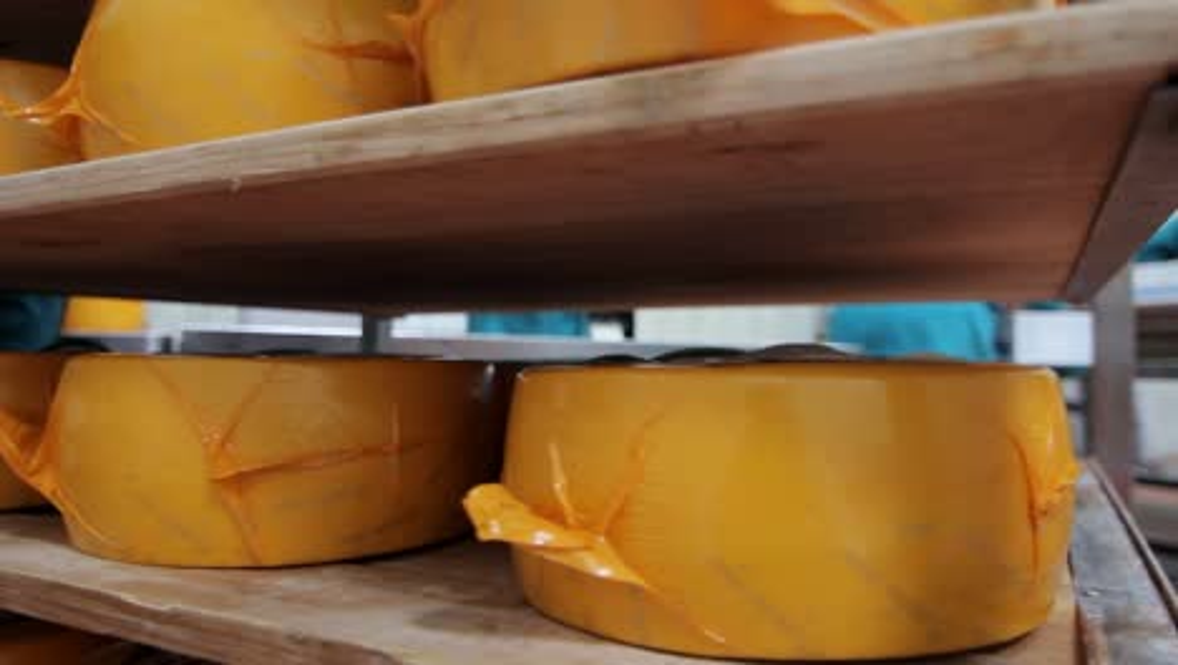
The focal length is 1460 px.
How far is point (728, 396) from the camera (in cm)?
54.4
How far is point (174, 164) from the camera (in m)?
0.559
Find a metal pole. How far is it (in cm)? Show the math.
Position in the image: (1113, 381)
Edges: (1118, 492), (1123, 268)
Apparent size = √((1123 - 1118)² + (492 - 268)²) = 224 px
Physical size ≈ 14.0 cm
Distance from the camera = focal length × physical size / apparent size = 1460 × 14.0 / 224 = 91.2 cm
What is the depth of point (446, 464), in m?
0.624
